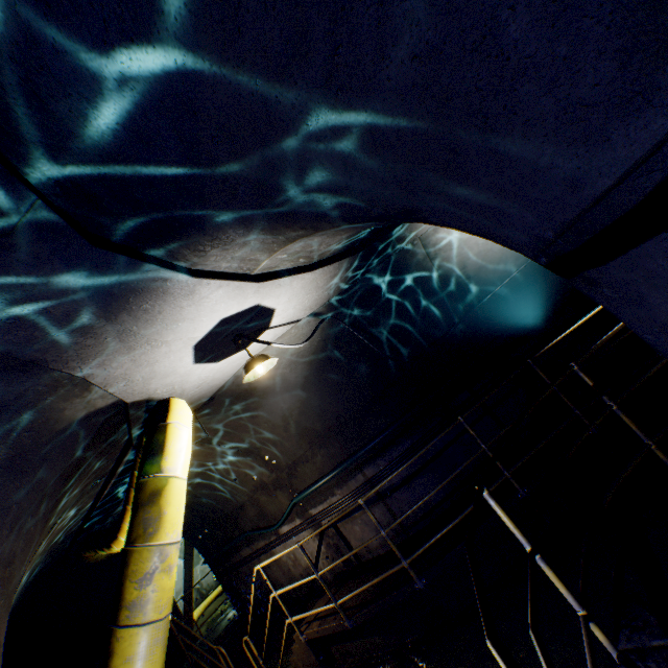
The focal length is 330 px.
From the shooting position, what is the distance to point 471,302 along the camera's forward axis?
21.5 feet

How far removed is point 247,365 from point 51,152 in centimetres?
255

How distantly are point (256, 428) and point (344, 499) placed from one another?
2126mm

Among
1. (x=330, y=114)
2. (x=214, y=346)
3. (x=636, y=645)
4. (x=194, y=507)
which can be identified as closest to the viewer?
(x=330, y=114)

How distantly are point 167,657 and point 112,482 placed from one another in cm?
1050

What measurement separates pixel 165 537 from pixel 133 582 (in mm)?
335

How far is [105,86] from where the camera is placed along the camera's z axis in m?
1.25

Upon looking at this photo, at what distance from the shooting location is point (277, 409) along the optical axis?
6.13 metres

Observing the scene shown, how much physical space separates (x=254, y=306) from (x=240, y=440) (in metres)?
4.01

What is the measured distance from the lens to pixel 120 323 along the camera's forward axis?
8.11ft

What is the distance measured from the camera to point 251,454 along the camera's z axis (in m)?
6.94

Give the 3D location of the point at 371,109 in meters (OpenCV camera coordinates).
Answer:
(0.15, -0.88, 1.31)

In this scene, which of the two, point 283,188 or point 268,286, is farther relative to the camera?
point 268,286

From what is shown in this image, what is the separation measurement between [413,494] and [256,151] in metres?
5.95

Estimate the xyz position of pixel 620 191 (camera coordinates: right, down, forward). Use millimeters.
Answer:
(985, -490, 1148)

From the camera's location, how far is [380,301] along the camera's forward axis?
19.5 feet

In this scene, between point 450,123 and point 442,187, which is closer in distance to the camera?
point 450,123

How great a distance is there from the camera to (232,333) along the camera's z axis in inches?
150

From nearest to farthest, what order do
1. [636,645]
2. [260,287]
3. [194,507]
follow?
[636,645]
[260,287]
[194,507]

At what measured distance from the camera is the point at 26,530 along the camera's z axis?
3230 mm

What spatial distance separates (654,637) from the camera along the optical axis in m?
2.07

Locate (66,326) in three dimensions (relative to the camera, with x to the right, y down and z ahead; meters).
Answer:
(-1.73, -0.05, 2.16)
